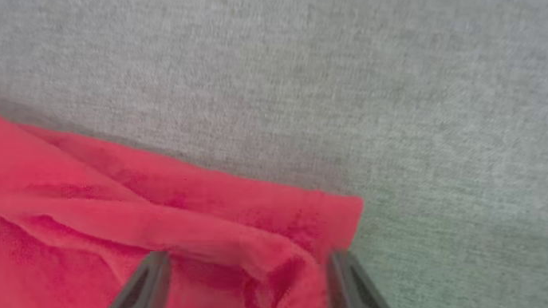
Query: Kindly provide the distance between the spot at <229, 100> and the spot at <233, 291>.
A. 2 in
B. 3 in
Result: B.
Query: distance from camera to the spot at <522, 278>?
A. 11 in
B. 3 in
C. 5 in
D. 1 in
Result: C.
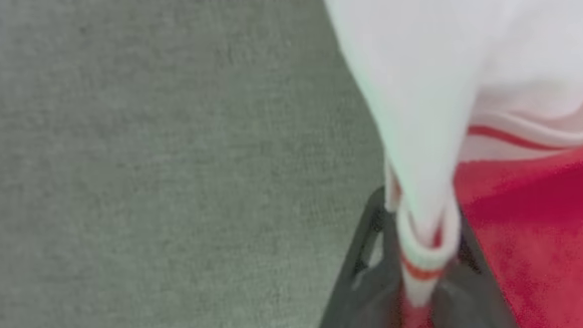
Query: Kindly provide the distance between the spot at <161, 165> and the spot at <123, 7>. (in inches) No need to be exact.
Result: 2 in
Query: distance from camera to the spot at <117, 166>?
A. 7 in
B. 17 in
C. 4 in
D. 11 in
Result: A.
